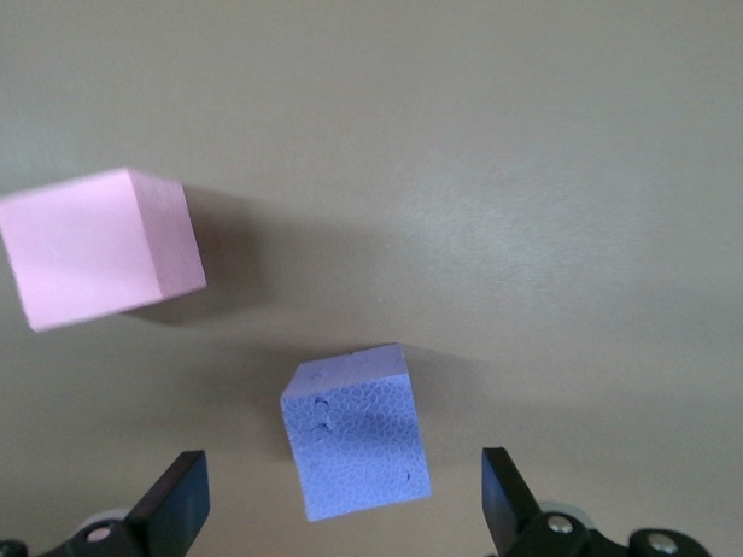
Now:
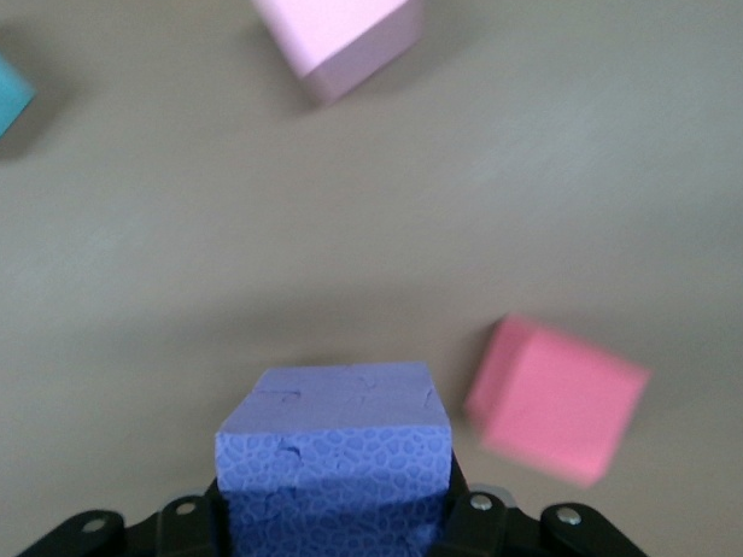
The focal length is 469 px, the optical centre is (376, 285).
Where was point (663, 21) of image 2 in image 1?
[449, 349]
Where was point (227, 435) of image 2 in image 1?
moved
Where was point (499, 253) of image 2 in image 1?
[232, 505]
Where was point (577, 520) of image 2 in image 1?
on the gripper
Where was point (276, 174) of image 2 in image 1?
[35, 354]
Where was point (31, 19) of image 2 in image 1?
out of view
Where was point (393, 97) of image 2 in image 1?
[176, 324]
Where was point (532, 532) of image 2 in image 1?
on the gripper
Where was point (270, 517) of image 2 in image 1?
moved
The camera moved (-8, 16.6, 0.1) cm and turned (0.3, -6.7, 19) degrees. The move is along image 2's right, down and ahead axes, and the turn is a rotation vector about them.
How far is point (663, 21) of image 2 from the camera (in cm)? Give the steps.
Same point in image 1: (449, 349)
Lens distortion: small
Without the rotation = (449, 349) rotated by (-0.3, 6.7, -19) degrees = (524, 316)
Parallax in y = 316 - 21 = 295 px
Pixels from centre = 316 - 285 = 31 px
Depth = (focal length × move down - pixels from centre × move ahead) / parallax = (469 × 16.6 - 31 × 0.1) / 295 = (7785.4 - 3.1) / 295 = 7782.3 / 295 = 26.4 cm
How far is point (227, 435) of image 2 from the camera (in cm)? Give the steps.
Same point in image 1: it moved, so can't triangulate
Depth ≈ 11.7 cm
